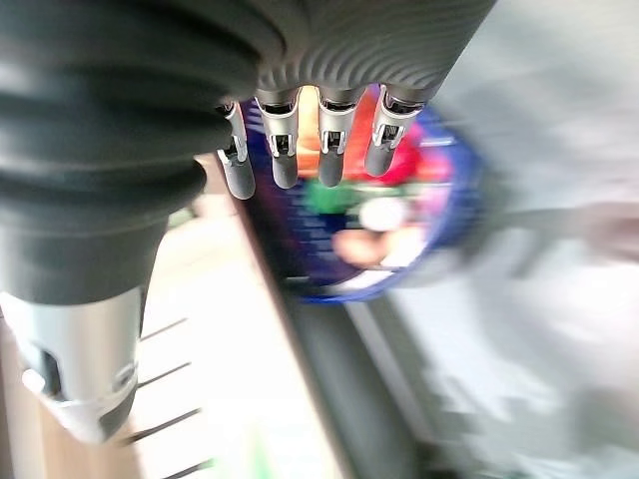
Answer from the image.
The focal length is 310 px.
between the surface at (413, 64) and the surface at (256, 252) which is further from camera

surface at (256, 252)

How far is the surface at (391, 90) from me, looking through this camera? Answer in millimeters. No need to be exact. Digits only.

114

Answer this for the image: the surface at (511, 400) closer to the camera than the surface at (269, 118)? Reply YES or NO.

NO

what is distance of the surface at (77, 443) to the camera
Answer in millimeters. No need to be exact. Digits only.

494

How far away from the viewer does the surface at (89, 311) sit? Answer in millimeters. No need to be exact. Digits only.

61

